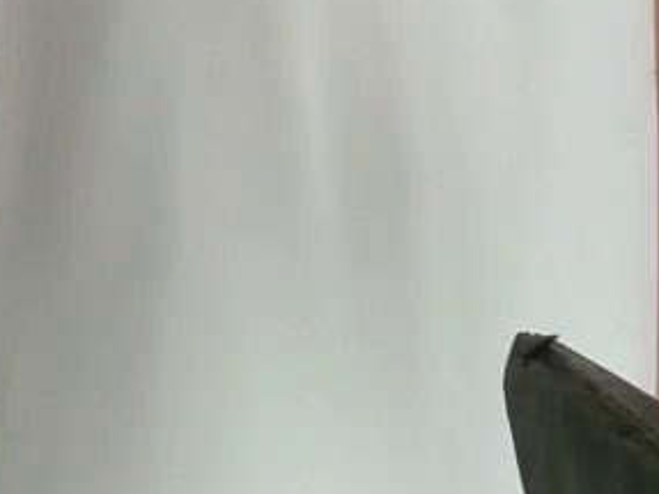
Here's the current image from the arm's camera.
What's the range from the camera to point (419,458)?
Somewhere near 31.2 centimetres.

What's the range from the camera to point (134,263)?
Somewhere near 26.6 centimetres.

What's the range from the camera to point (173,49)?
Somewhere near 27.1 centimetres.

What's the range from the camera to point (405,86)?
Somewhere near 30.9 centimetres.

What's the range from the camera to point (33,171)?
Somewhere near 25.2 centimetres.

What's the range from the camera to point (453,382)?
Somewhere near 31.8 centimetres.

